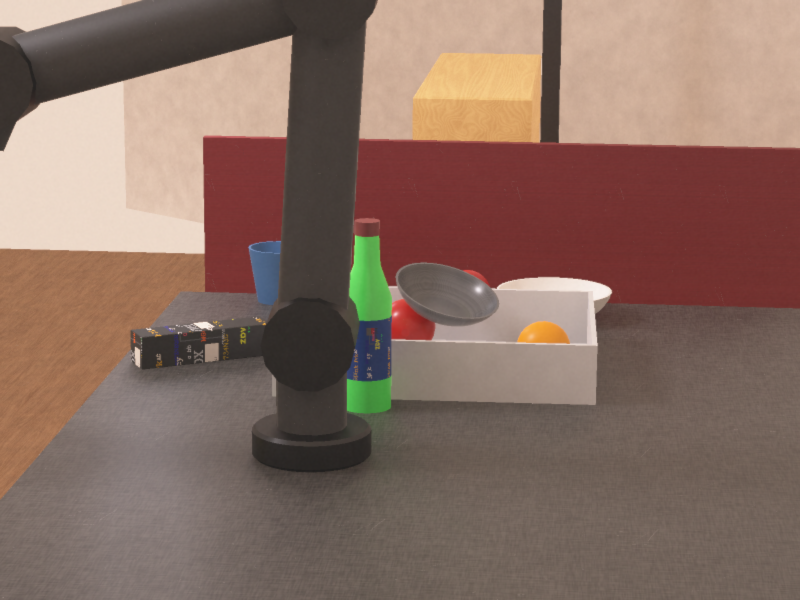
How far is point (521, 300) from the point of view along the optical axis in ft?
9.193

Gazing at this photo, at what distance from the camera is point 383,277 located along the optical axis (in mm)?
2466

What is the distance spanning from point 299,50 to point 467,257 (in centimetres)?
117.7

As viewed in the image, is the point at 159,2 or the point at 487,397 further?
the point at 487,397

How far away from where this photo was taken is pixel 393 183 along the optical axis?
3.312 metres

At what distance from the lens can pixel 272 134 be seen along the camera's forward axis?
25.296 feet

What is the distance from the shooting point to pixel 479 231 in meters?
3.317

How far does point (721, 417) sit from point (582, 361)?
181 millimetres

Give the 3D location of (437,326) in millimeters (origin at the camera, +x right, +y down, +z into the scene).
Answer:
(51, 36, 2819)

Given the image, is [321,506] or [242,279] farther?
[242,279]

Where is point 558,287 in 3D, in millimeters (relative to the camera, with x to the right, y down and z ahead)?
(233, -18, 3021)

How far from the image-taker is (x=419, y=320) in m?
2.708

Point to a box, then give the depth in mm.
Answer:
(197,342), 2695 mm

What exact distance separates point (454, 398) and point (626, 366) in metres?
0.287

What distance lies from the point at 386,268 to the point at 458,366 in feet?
2.739

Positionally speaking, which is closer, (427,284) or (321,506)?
(321,506)

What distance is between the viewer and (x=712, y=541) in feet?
6.722

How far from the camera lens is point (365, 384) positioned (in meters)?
2.473
